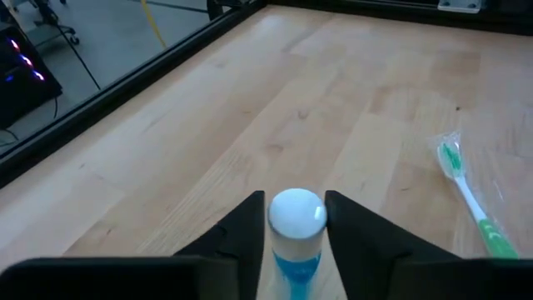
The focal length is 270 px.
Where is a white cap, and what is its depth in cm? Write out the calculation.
Location: (296, 209)
Opposite edges: (297, 188), (297, 259)
Apparent size = 259 − 188 = 71 px
True size ≈ 2.7 cm
Depth = focal length × true size ÷ apparent size = 270 × 2.7 ÷ 71 = 10.3 cm
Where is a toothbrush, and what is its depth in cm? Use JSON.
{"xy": [498, 246], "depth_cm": 16.9}
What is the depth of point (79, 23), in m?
2.93
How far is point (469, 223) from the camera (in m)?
0.18
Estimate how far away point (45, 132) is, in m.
0.27
